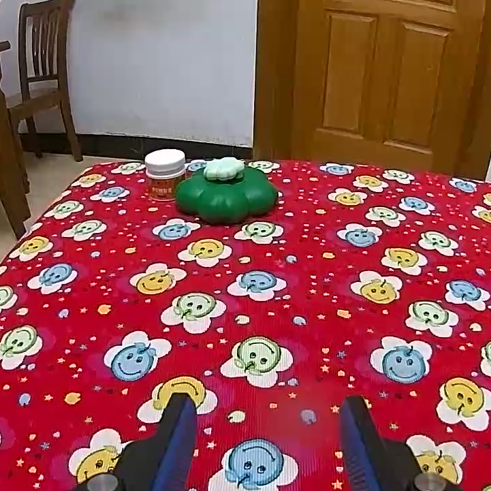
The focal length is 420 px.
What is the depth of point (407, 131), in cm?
166.6
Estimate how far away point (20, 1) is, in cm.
150.9
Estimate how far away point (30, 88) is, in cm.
178.3
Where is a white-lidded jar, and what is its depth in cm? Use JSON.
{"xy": [165, 172], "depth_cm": 38.3}
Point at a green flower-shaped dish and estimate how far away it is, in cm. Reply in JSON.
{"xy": [226, 198], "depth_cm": 36.0}
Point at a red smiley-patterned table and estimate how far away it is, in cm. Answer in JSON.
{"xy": [415, 283], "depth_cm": 30.6}
